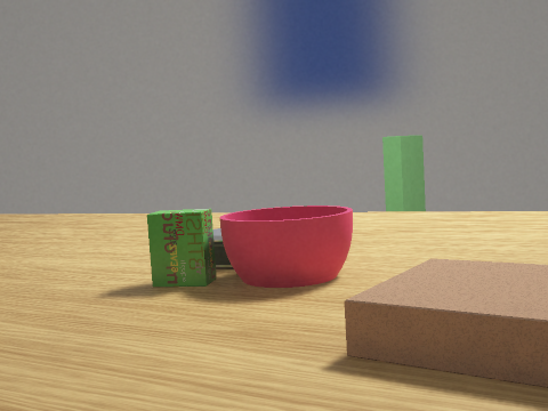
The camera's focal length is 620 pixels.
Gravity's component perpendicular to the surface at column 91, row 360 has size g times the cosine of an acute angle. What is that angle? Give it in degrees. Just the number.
0
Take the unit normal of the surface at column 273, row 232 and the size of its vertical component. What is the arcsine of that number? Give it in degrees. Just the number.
2
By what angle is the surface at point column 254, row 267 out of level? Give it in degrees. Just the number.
68
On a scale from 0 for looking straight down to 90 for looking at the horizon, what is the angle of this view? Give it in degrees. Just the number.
85
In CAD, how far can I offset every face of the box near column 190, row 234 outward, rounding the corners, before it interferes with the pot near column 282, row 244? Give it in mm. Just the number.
9
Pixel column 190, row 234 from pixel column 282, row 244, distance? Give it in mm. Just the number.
94
